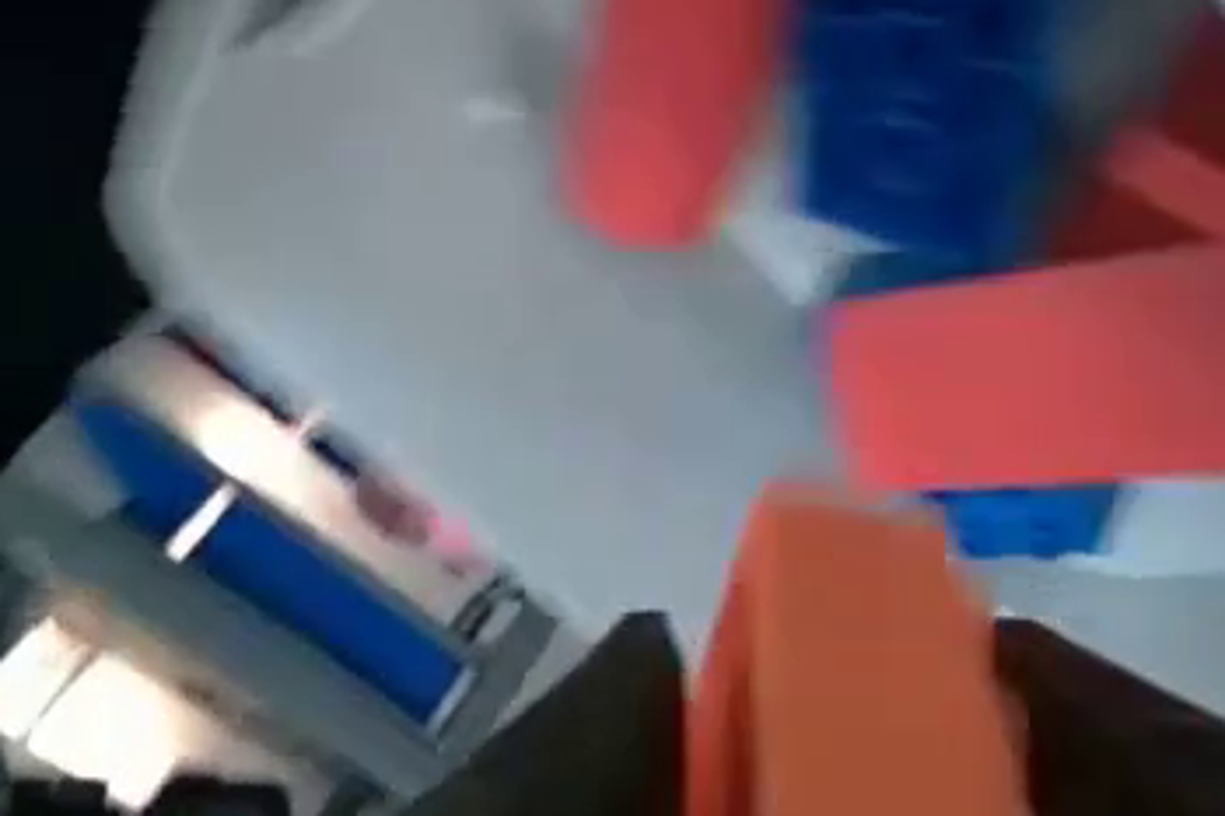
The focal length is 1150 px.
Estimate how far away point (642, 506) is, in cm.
20.1
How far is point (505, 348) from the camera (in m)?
0.188
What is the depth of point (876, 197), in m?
0.168
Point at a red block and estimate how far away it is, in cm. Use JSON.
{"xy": [1090, 372], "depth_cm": 16.3}
